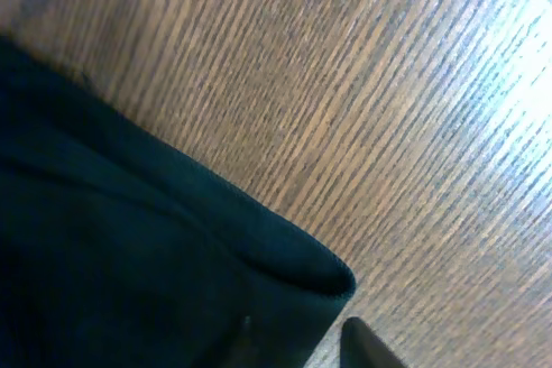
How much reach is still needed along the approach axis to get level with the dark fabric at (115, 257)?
0.02 meters.
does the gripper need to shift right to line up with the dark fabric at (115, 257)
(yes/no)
No.
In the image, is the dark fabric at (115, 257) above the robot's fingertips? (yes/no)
Yes.
